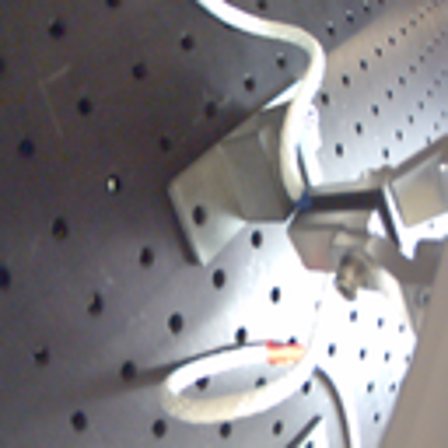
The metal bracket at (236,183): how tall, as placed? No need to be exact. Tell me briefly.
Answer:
I'd say 3 centimeters.
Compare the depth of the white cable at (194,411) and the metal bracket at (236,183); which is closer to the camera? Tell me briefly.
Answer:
The white cable is closest.
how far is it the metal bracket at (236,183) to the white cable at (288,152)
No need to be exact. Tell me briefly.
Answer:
Roughly 3 centimeters.
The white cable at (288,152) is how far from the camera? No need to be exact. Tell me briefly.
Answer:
About 14 centimeters.
